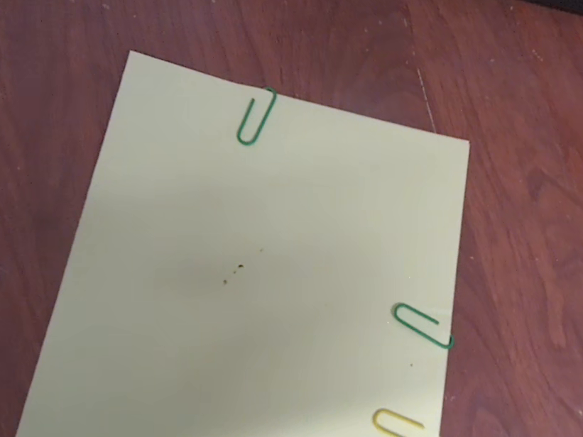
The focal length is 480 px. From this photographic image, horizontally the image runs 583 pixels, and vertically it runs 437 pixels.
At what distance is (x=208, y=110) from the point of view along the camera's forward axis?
21.6cm

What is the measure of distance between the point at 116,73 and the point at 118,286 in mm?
85

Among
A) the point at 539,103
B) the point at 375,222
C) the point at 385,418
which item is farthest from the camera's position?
the point at 539,103

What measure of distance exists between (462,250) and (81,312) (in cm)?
15.2

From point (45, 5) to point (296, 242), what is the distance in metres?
0.141

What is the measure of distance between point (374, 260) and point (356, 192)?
0.096 feet

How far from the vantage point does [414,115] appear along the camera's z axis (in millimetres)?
218

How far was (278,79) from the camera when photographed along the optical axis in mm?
222

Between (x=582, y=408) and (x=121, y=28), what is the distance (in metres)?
0.249

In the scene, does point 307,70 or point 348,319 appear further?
point 307,70

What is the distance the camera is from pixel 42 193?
204 millimetres

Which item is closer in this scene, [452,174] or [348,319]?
[348,319]

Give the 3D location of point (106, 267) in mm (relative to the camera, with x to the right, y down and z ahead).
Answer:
(-68, 19, 196)

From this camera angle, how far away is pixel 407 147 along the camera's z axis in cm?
21.4

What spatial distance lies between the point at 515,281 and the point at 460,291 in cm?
2.7

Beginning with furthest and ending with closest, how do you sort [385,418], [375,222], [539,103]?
[539,103]
[375,222]
[385,418]

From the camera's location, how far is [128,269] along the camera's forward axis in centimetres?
19.6

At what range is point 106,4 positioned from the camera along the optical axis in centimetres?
23.0

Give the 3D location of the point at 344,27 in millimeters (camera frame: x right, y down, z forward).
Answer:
(27, -83, 231)

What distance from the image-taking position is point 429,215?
204 millimetres

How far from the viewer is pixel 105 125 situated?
0.213 m

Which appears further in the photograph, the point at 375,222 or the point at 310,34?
the point at 310,34

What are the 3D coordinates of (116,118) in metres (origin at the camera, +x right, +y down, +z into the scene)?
(-0.068, -0.037, 0.214)
